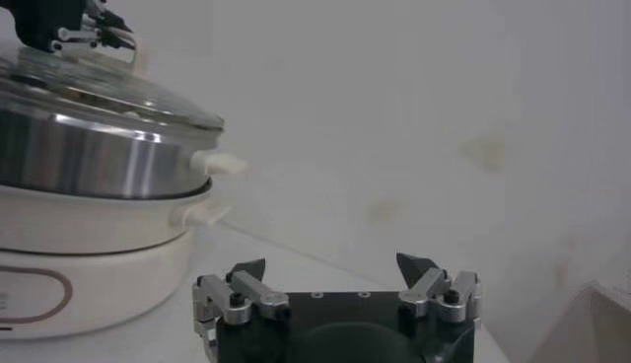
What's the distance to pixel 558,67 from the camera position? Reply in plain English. Pixel 558,67 sits 0.557 metres from the camera.
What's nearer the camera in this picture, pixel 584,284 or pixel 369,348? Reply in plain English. Depth-wise, of pixel 584,284 and pixel 369,348, the nearer is pixel 369,348.
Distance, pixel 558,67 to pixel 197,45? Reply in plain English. Taking depth into account, pixel 558,67 and pixel 197,45 are 0.676 metres apart.
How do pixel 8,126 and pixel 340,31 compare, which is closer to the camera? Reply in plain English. Measured from the camera, the closer of pixel 8,126 and pixel 340,31 is pixel 8,126.
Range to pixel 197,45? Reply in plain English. Along the camera's viewing axis, pixel 197,45 is 0.660 metres out.
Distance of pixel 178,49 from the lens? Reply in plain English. The distance from the camera to pixel 178,49 is 0.667 metres.
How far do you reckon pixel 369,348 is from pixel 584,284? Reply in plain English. The distance separating pixel 369,348 and pixel 584,284 is roughly 0.696 metres.
